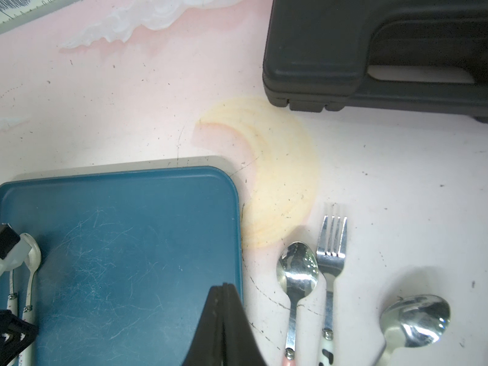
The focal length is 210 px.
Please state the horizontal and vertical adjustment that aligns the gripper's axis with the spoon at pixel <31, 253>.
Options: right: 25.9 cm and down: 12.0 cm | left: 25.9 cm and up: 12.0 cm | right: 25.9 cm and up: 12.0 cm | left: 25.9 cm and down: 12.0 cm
left: 25.9 cm and down: 12.0 cm
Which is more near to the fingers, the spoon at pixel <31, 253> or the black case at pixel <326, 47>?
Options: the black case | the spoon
the black case
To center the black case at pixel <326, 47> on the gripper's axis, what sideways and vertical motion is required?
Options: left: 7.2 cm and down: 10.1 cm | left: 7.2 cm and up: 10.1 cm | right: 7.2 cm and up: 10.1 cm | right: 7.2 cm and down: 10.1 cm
right: 7.2 cm and up: 10.1 cm
